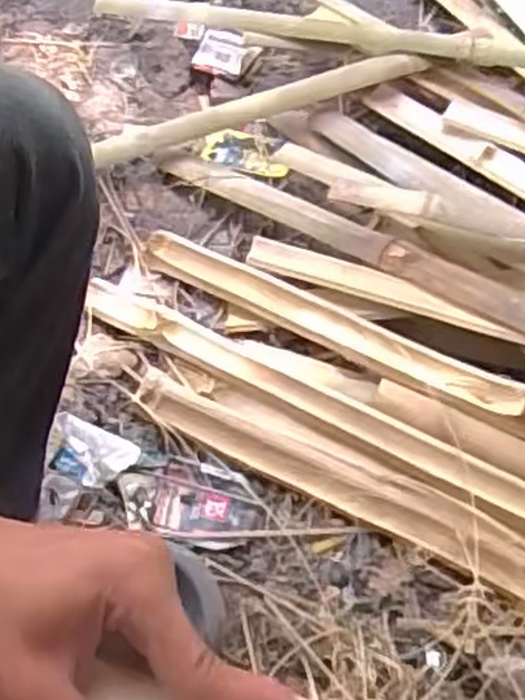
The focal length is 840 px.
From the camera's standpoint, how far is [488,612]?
0.73 m

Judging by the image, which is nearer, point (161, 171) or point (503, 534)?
point (503, 534)

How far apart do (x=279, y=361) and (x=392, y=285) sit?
132 millimetres

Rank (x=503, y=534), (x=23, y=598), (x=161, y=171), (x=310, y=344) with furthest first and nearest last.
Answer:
(x=161, y=171) → (x=310, y=344) → (x=503, y=534) → (x=23, y=598)

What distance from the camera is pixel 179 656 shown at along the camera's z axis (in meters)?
0.32

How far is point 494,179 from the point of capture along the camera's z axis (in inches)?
35.54

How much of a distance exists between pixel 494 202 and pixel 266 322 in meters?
0.27

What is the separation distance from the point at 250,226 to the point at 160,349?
17.7 centimetres

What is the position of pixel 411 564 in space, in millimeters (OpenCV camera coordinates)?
(124, 180, 753)

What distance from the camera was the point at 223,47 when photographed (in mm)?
1021

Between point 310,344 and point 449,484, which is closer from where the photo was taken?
point 449,484

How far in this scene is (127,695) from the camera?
1.109 ft

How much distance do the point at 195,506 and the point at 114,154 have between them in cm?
40.3

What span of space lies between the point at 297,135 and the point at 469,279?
0.28 metres

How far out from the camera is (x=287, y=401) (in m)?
0.79

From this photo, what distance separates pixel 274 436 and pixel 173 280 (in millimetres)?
199

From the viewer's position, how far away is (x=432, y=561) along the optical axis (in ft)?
2.45

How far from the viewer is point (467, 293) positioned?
799mm

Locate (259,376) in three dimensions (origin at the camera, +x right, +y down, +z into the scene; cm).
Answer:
(-0.3, 2.4, 80.5)

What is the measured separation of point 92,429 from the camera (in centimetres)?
79.3

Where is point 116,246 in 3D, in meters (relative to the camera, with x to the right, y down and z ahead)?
(-0.159, -0.112, 0.891)

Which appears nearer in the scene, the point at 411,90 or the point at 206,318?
the point at 206,318

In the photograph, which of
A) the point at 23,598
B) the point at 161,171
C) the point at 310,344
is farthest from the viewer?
the point at 161,171
